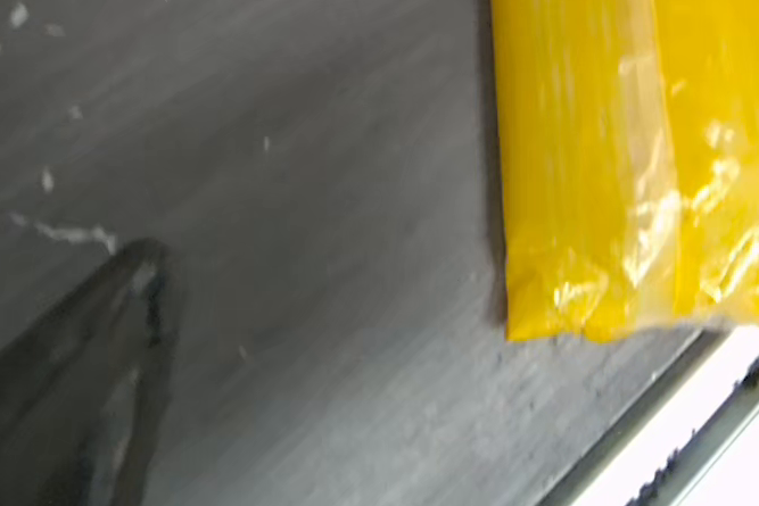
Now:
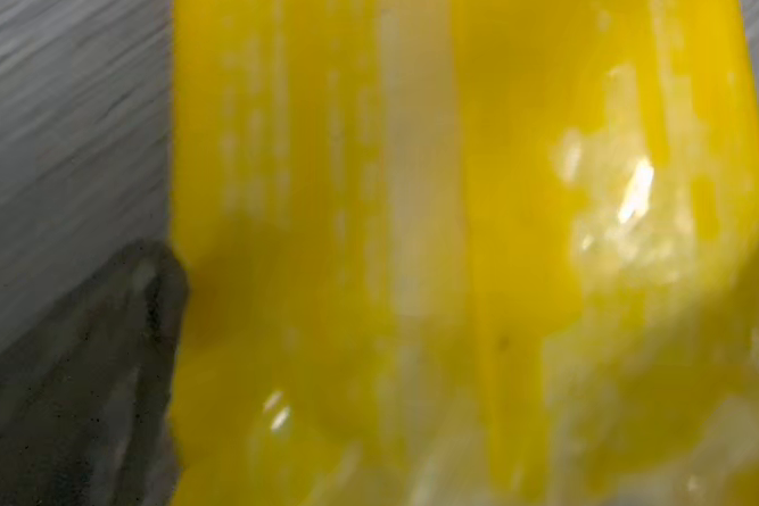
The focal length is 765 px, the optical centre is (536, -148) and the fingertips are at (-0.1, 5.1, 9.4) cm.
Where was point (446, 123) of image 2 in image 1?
[658, 114]
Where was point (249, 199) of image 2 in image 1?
[556, 149]
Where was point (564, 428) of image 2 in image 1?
[710, 263]
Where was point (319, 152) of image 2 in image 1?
[593, 126]
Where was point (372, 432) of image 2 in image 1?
[617, 267]
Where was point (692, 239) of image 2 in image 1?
out of view
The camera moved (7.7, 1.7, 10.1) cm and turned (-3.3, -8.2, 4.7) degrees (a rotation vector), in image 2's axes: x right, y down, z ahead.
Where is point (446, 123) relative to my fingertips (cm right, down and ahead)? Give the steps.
Match in image 1: (658, 114)
Lens distortion: small
Without the rotation = (658, 114) rotated by (3.3, 8.2, -4.7) degrees = (790, 58)
Parallax in x = 790 − 446 = 344 px
Pixels from centre = 790 − 536 = 254 px
Depth = (focal length × move right − pixels from centre × move ahead) ÷ parallax = (765 × 7.7 − 254 × 10.1) ÷ 344 = (5890.5 − 2565.4) ÷ 344 = 3325.1 ÷ 344 = 9.7 cm
Right of the camera ≈ -1.1 cm
Down from the camera ≈ 3.2 cm
From the fingertips = (right, down, depth) − fingertips = (-1.1, 3.2, 9.7) − (-0.1, 5.1, 9.4) = (-1.0, -1.9, 0.3) cm
Would closing now pinch that exact spot? maybe
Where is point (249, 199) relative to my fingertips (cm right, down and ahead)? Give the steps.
Match in image 1: (556, 149)
Lens distortion: small
Without the rotation = (556, 149) rotated by (3.3, 8.2, -4.7) degrees = (688, 97)
Parallax in x = 688 − 249 = 439 px
Pixels from centre = 688 − 536 = 152 px
Depth = (focal length × move right − pixels from centre × move ahead) ÷ parallax = (765 × 7.7 − 152 × 10.1) ÷ 439 = (5890.5 − 1535.2) ÷ 439 = 4355.3 ÷ 439 = 9.9 cm
Right of the camera ≈ -3.7 cm
Down from the camera ≈ 4.2 cm
From the fingertips = (right, down, depth) − fingertips = (-3.7, 4.2, 9.9) − (-0.1, 5.1, 9.4) = (-3.6, -0.9, 0.5) cm
Would closing now pinch that exact spot? maybe
